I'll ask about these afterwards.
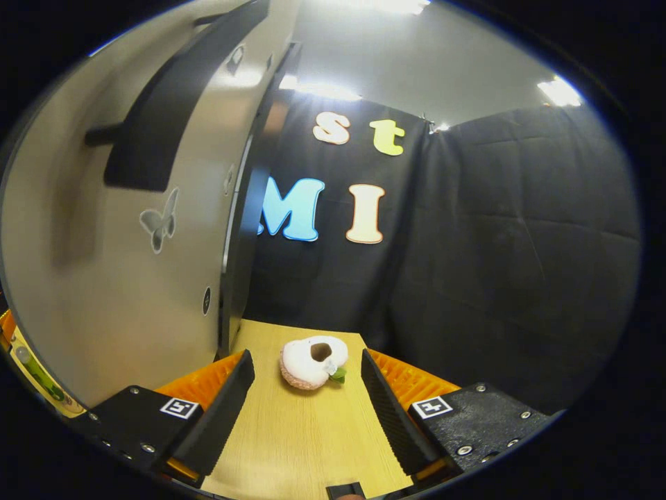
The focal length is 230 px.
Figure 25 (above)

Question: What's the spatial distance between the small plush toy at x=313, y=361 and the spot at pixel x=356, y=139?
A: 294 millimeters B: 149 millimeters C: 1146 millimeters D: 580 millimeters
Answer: C: 1146 millimeters

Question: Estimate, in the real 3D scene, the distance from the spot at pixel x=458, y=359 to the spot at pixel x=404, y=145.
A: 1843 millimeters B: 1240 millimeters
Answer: B: 1240 millimeters

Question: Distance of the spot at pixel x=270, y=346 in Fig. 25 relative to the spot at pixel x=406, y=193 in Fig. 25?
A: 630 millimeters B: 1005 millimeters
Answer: B: 1005 millimeters

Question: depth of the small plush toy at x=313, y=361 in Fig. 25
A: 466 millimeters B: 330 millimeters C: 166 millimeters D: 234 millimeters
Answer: A: 466 millimeters

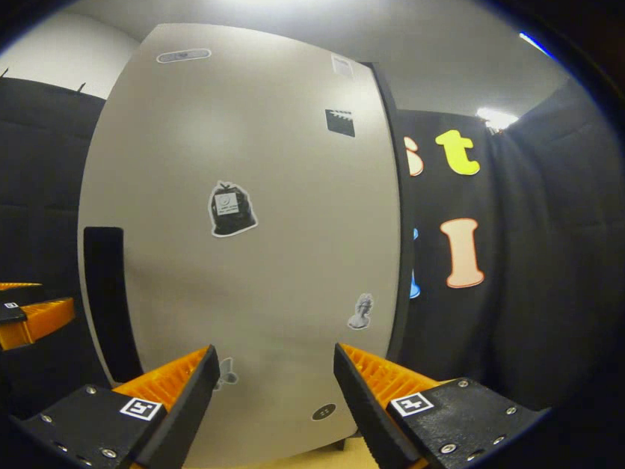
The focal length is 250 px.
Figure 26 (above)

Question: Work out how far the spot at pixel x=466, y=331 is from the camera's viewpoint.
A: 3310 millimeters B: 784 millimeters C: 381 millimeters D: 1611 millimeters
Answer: B: 784 millimeters

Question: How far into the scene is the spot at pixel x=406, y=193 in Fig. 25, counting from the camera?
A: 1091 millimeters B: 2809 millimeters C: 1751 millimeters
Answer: A: 1091 millimeters

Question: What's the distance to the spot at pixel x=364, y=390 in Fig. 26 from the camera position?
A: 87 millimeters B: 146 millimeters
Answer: A: 87 millimeters

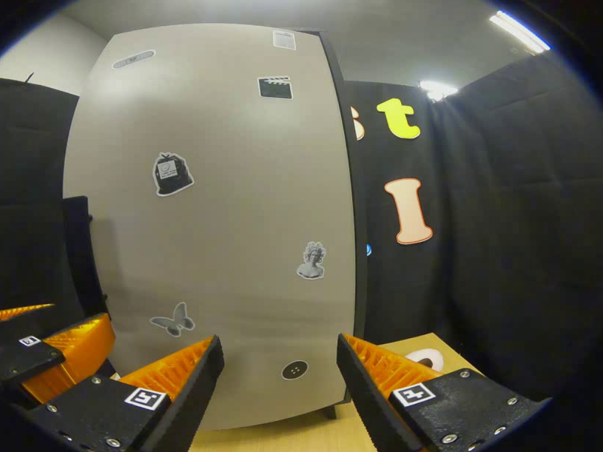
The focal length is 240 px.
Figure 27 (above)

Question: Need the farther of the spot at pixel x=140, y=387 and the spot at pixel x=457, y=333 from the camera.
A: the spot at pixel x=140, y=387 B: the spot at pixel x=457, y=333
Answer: B: the spot at pixel x=457, y=333

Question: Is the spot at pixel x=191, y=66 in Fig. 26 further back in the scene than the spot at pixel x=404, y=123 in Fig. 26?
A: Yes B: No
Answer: B: No

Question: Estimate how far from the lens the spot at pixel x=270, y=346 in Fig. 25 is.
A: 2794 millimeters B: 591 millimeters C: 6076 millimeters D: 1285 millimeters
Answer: B: 591 millimeters

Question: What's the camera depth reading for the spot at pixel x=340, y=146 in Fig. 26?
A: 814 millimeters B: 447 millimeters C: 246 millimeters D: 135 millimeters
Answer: C: 246 millimeters

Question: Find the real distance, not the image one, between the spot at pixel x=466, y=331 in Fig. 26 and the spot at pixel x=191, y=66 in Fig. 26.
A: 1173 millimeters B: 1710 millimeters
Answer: A: 1173 millimeters

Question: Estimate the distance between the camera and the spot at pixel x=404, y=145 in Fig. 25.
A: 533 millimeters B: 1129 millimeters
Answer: B: 1129 millimeters

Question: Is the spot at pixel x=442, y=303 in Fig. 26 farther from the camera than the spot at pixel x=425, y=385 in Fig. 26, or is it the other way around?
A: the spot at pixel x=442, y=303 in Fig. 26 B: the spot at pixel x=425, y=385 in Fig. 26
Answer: A: the spot at pixel x=442, y=303 in Fig. 26

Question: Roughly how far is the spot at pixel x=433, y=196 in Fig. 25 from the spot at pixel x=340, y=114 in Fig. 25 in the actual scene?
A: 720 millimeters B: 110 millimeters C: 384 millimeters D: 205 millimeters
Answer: A: 720 millimeters

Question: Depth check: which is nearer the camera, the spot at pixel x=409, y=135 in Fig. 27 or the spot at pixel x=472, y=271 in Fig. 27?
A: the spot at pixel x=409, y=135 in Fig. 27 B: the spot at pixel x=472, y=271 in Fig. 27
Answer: B: the spot at pixel x=472, y=271 in Fig. 27

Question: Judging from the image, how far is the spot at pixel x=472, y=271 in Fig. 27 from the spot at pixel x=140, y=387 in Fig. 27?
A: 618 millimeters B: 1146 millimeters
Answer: B: 1146 millimeters

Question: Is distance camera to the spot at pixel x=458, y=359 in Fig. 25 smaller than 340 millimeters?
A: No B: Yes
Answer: A: No

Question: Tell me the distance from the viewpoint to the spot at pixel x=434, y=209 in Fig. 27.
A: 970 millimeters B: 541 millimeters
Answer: A: 970 millimeters

